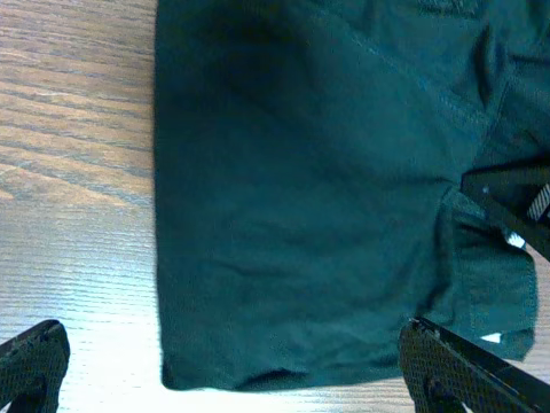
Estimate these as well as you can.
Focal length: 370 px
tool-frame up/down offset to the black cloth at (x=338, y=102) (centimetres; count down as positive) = -2
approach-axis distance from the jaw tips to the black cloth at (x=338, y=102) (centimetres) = 20
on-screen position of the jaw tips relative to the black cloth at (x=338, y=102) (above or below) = below
